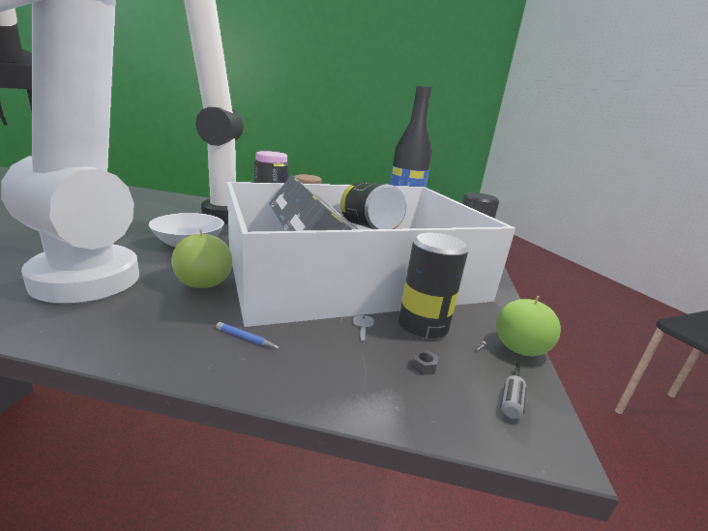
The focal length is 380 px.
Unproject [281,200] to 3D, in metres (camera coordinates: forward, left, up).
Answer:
(0.600, 0.115, 0.103)

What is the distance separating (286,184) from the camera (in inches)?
24.65

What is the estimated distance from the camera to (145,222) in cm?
75.3

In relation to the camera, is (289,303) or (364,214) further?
(364,214)

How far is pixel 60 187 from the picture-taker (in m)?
0.41

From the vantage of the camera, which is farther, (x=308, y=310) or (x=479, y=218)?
(x=479, y=218)

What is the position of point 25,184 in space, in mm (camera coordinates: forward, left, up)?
(426, 377, 93)

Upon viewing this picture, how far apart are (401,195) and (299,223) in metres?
0.18

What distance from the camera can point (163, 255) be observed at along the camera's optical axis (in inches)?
24.38

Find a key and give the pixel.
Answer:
(363,324)

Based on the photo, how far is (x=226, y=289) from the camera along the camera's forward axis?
1.762 feet

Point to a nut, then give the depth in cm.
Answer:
(425, 367), 40.5 cm

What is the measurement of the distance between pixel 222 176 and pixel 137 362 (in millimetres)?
486

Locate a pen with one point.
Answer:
[245, 335]

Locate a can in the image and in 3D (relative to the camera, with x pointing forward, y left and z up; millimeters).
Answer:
(432, 284), at (440, -92, -23)

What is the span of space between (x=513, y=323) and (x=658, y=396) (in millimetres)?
1931

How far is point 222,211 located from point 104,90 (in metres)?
0.35

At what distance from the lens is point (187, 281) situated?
1.654 ft

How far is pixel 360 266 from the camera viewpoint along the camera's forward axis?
480mm

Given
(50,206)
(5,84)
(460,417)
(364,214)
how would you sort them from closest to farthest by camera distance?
(460,417) → (50,206) → (364,214) → (5,84)

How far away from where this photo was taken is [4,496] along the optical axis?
3.452 ft
